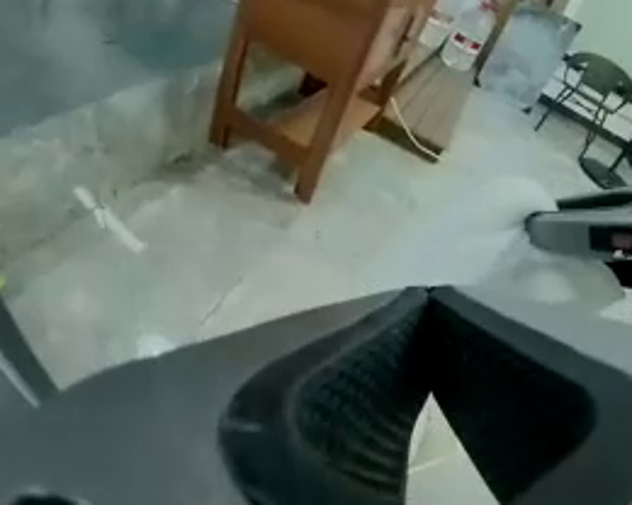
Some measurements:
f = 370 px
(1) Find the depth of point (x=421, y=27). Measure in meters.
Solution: 1.068 m
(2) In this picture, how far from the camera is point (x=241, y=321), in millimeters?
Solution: 874 mm
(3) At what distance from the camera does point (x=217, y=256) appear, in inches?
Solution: 37.6 in
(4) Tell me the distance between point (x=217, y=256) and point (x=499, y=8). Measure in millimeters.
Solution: 2674 mm
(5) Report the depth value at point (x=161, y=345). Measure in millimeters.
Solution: 790 mm
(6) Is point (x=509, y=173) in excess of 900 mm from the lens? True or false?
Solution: true
